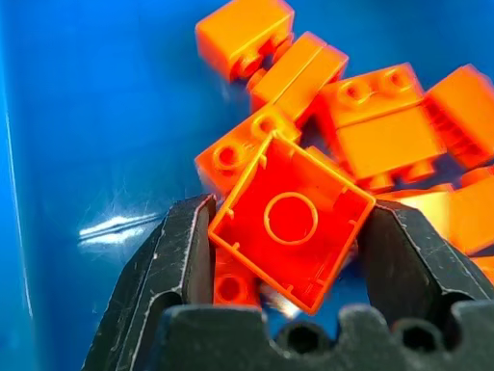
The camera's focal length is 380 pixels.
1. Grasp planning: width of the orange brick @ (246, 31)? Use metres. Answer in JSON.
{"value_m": 0.02}
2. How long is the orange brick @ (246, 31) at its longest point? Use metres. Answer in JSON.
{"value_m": 0.03}
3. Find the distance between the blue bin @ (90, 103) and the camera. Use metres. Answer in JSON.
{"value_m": 0.14}
